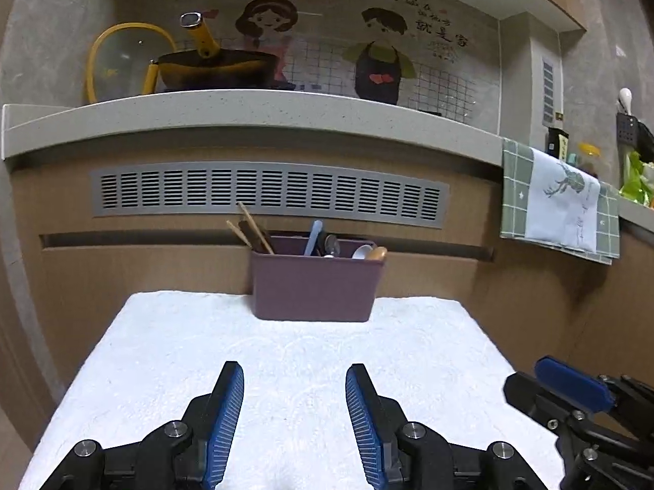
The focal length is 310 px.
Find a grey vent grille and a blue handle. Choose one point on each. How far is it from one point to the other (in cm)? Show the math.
Grey vent grille: at (269, 193), depth ≈ 44.4 cm
Blue handle: at (316, 229), depth ≈ 46.2 cm
Gap in the image plane ≈ 8.7 cm
Depth gap = 46.2 − 44.4 = 1.8 cm
Straight-line distance = √(gap in the image plane² + depth gap²) = √(8.7² + 1.8²) = 8.9 cm
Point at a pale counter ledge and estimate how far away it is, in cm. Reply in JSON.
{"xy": [241, 115], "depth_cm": 37.0}
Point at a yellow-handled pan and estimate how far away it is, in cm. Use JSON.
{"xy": [216, 69], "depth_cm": 51.4}
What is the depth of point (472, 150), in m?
0.408
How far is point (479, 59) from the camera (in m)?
0.784
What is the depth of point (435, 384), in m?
0.341
